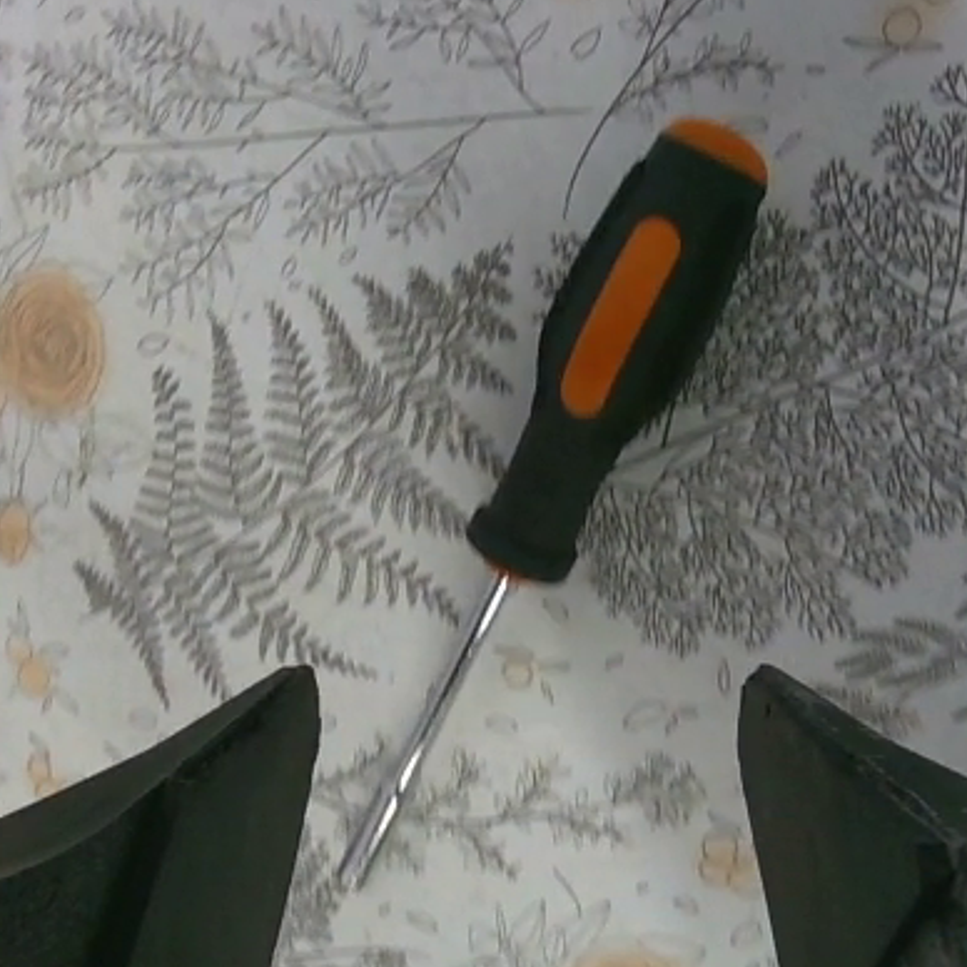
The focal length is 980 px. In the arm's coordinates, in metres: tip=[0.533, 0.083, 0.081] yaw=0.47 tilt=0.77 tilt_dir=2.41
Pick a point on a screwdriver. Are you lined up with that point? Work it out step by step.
Screwdriver: at (651, 277)
Going straight down, the gripper lands at: (645, 595)
Offset right in the picture ≈ 0.007 m
Offset up in the picture ≈ 0.066 m
Picture right, in the arm's axes = (cos(yaw), sin(yaw)) = (cos(0.47), sin(0.47)) = (0.892, 0.453)
Picture up, in the arm's axes = (-sin(yaw), cos(yaw)) = (-0.453, 0.892)
Move = offset right · picture right + offset up · picture up = 0.007 · (0.892, 0.453) + 0.066 · (-0.453, 0.892) = (-0.024, 0.062) m
New position = tip + move = (0.533, 0.083) + (-0.024, 0.062) = (0.509, 0.145) m
Distance to move = √((-0.024)² + 0.062²) = 0.066 m
Lined up (within 0.02 m)? 0.066 ≥ 0.02, so no
